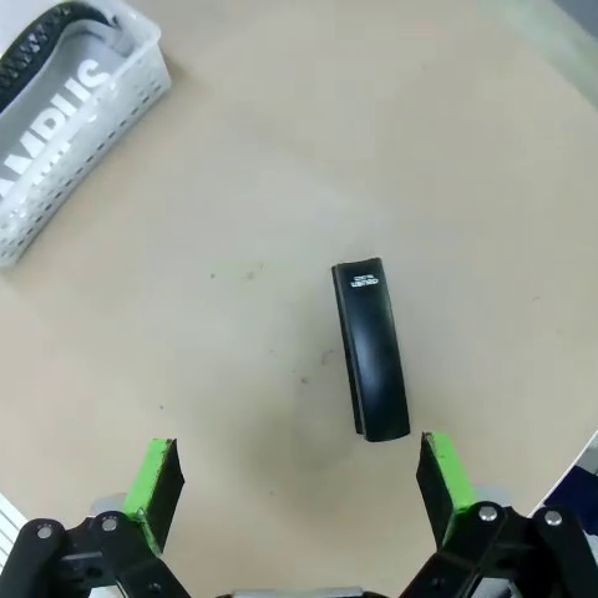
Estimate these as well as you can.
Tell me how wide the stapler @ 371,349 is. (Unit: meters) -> 0.032 m
